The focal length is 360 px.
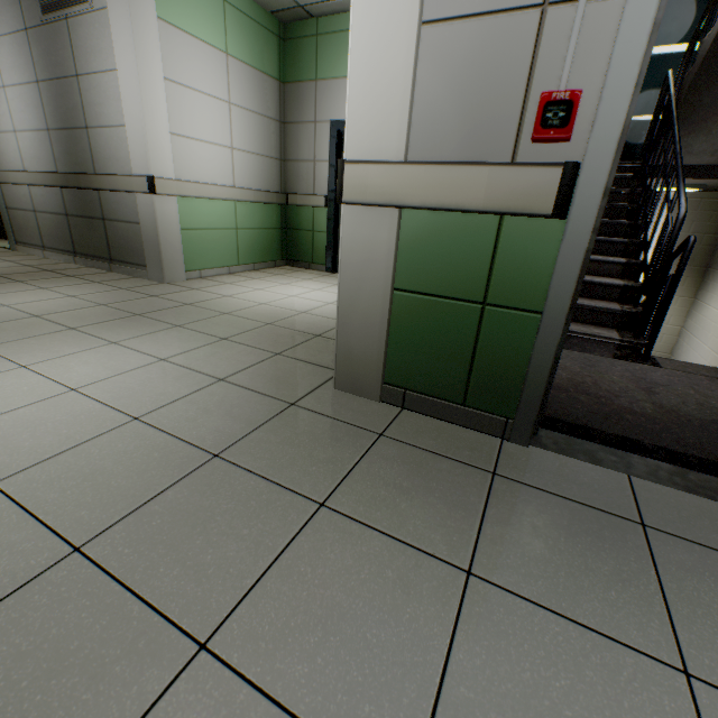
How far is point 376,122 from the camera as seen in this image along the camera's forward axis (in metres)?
1.50

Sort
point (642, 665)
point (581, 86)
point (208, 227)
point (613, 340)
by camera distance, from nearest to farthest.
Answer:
point (642, 665)
point (581, 86)
point (613, 340)
point (208, 227)

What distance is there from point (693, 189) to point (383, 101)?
5709mm

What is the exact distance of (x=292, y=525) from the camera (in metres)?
1.15

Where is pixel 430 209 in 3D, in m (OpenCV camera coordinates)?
(0.30, -0.62, 1.49)

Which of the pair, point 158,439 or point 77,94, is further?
point 77,94

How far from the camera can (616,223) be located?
3754 mm

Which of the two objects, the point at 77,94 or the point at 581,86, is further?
the point at 77,94

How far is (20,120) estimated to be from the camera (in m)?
4.62

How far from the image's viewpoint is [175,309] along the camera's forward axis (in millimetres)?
3312

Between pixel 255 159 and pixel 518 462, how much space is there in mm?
5298

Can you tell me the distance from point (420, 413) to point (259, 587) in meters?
1.12

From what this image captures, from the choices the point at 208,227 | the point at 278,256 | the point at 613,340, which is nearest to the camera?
the point at 613,340

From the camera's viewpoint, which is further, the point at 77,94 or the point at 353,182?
the point at 77,94

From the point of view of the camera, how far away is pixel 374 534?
1.14 meters

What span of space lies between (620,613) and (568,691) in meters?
0.30

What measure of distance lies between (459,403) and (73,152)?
544cm

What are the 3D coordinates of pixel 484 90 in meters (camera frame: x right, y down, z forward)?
(0.46, -0.99, 1.33)

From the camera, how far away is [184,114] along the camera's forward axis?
4047 mm

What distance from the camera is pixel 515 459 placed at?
1550mm

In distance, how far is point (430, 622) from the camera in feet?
2.96

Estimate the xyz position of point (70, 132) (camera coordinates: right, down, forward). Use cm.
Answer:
(-343, -268, 426)

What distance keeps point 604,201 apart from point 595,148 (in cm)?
22
